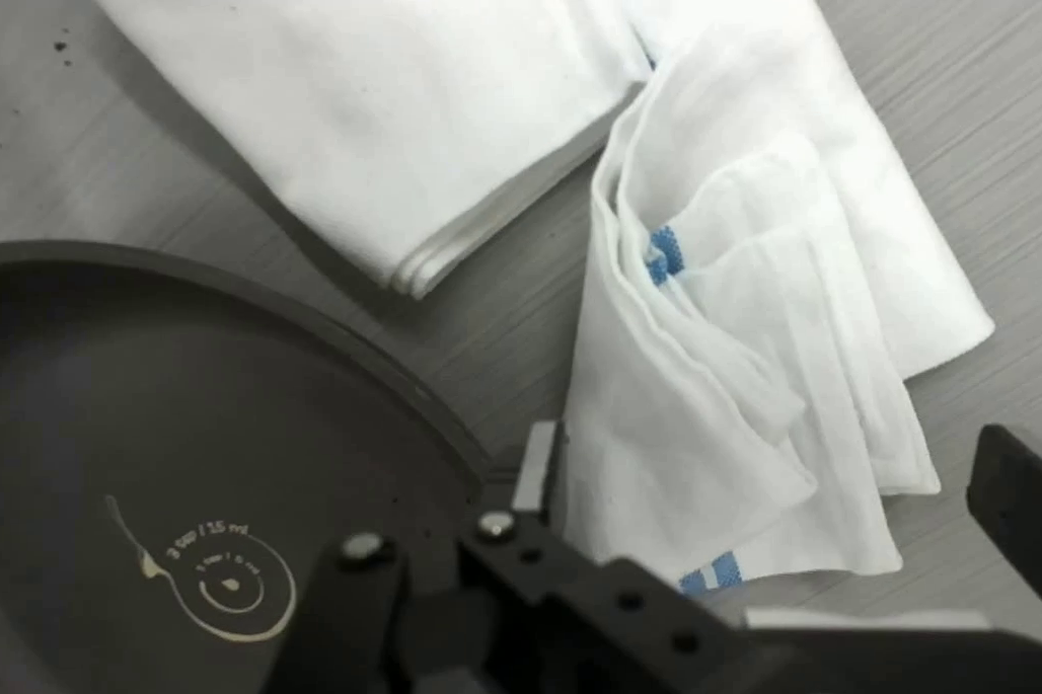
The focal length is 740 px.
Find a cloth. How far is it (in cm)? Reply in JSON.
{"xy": [776, 297], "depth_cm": 24.9}
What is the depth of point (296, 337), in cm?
28.0
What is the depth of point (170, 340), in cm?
29.0
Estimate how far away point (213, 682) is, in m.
0.347
